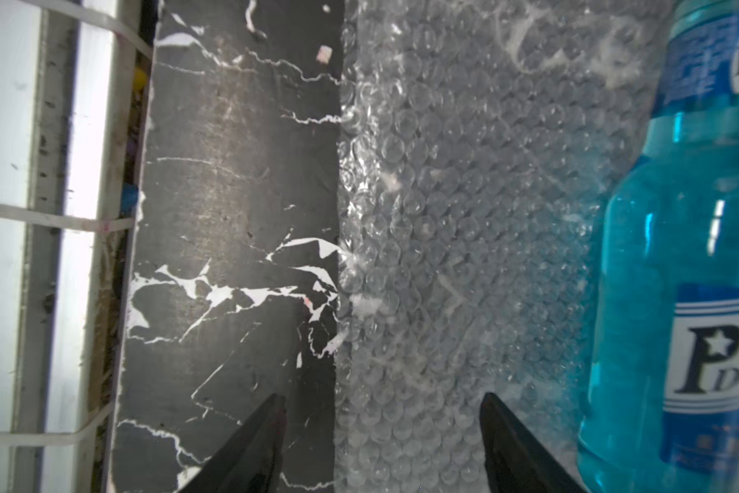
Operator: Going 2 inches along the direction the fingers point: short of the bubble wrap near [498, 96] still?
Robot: yes
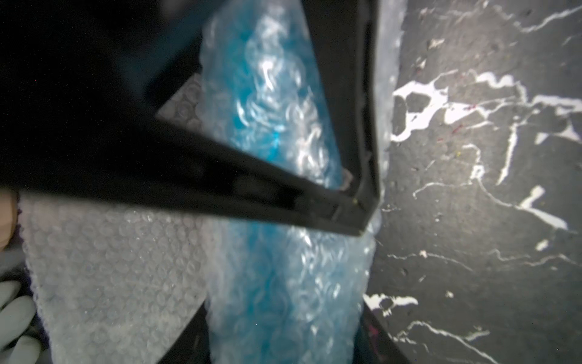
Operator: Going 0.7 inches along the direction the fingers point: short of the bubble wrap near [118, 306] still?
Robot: yes
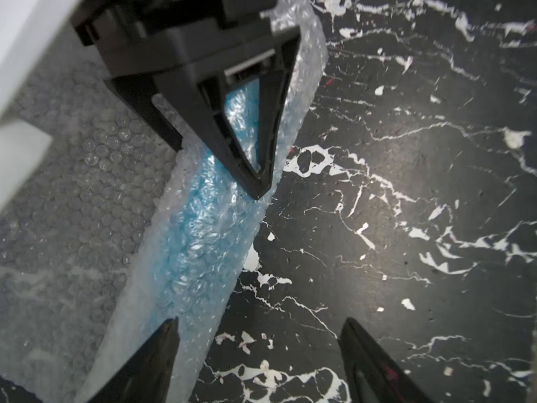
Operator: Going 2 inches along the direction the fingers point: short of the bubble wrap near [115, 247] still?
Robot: yes
